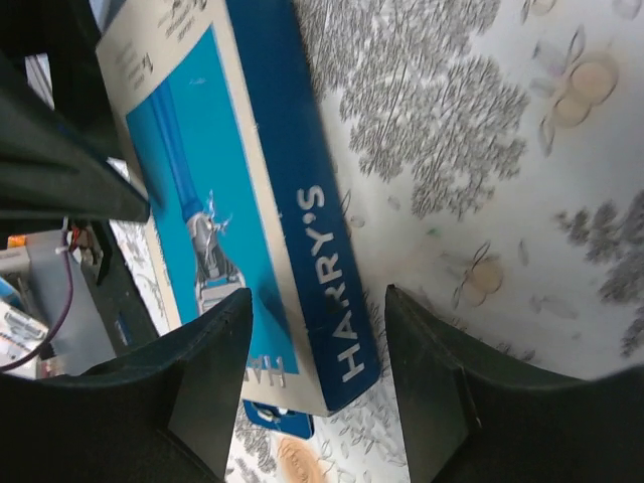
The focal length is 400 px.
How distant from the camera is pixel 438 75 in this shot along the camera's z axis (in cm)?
12.4

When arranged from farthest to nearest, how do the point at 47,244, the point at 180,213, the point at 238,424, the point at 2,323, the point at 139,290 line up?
1. the point at 2,323
2. the point at 47,244
3. the point at 139,290
4. the point at 238,424
5. the point at 180,213

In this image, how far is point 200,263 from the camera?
184mm

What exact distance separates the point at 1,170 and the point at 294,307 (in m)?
0.141

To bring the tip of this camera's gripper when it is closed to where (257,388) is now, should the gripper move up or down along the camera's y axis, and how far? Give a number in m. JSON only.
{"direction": "down", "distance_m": 0.043}

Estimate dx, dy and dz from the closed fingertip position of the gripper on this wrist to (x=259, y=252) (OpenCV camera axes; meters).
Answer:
(-0.023, -0.017, 0.002)

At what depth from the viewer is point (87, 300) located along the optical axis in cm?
49.1

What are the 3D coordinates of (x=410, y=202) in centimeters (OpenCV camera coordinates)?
(3.1, -1.5, 14.0)

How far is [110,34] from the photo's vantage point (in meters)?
0.197

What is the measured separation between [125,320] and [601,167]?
1.363 feet

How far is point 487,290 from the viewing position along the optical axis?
12.6 centimetres

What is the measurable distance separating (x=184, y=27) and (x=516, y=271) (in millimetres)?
152

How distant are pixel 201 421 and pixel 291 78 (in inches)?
4.78

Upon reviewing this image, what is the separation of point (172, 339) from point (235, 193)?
74 mm

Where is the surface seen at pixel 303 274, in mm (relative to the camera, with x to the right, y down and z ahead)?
(-7, 10, 143)

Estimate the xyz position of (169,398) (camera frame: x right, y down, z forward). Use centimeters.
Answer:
(-2.7, 2.7, 6.9)

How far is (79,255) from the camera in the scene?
0.470m

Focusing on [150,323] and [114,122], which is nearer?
[114,122]

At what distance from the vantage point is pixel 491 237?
0.122 metres

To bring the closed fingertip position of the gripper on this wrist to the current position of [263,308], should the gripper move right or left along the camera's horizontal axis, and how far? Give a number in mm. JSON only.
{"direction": "left", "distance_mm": 22}

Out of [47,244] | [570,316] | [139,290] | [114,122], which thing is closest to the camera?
[570,316]

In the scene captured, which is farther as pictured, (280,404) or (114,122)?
(114,122)

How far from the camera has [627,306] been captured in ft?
0.330

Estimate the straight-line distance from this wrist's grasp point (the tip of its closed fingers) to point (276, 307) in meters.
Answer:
0.017

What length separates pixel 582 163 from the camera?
0.102 metres

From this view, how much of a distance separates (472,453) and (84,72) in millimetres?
252
